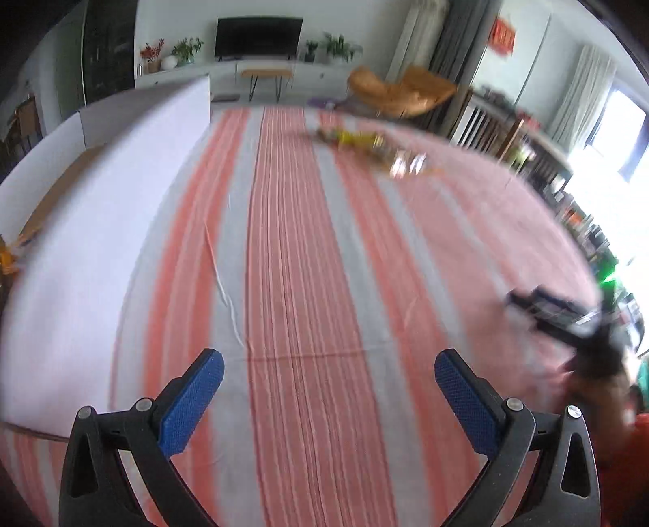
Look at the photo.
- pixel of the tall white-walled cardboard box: (x=121, y=211)
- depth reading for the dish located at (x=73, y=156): can't see any dish
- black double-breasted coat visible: N
